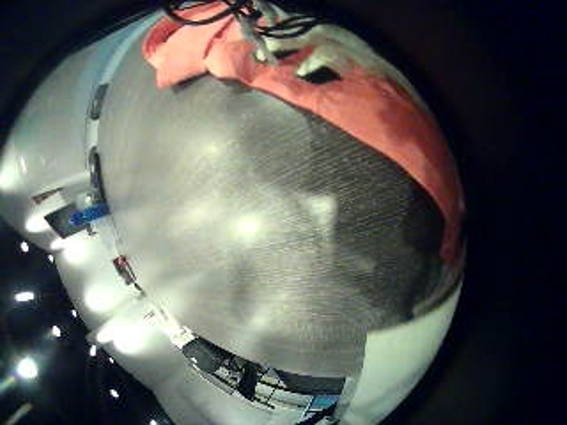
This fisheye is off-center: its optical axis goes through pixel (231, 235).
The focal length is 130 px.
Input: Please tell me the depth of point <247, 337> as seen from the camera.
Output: The depth is 16 cm.
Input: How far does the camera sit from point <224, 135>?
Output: Maybe 8 cm.
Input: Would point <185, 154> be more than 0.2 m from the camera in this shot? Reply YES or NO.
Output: NO.
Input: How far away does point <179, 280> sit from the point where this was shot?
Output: 22 cm from the camera.
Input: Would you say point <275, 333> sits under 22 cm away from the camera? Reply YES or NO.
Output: YES.
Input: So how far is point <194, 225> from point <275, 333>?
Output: Roughly 15 cm.
